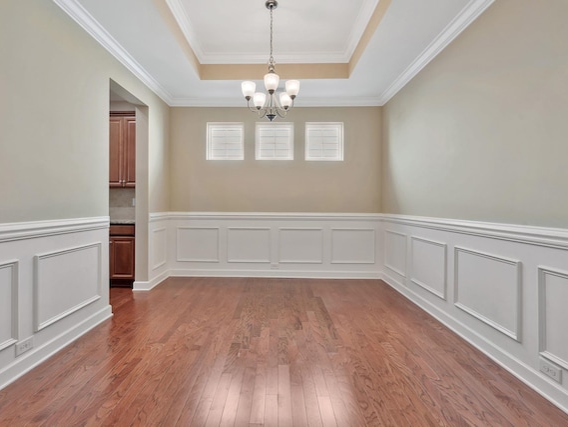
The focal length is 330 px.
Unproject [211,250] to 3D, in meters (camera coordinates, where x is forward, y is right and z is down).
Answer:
(5.39, -1.20, 0.60)

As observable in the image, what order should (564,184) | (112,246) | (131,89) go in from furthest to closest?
(112,246) → (131,89) → (564,184)

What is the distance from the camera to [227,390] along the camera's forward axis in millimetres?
2119

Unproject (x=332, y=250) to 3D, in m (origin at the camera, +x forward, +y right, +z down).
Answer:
(5.43, 0.78, 0.60)

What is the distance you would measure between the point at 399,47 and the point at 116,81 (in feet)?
10.1

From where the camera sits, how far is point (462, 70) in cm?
313

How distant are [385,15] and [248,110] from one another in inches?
109

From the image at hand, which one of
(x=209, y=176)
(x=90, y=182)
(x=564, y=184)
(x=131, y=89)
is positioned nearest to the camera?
(x=564, y=184)

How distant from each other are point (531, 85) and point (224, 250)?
4.31 metres

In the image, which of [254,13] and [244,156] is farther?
[244,156]

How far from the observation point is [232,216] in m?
5.38

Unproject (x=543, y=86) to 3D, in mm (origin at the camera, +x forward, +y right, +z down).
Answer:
(2230, 1677, -821)

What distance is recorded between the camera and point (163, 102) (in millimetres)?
5048

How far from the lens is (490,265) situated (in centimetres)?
274

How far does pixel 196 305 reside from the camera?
3891mm

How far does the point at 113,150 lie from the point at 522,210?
4853mm

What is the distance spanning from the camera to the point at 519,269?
2.43 m

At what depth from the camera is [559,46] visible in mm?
2101

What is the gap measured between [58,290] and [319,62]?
395 cm

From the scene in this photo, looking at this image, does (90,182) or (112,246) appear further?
(112,246)

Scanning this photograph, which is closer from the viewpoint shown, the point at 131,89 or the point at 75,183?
the point at 75,183

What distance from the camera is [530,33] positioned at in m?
2.32

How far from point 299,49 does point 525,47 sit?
2607 millimetres
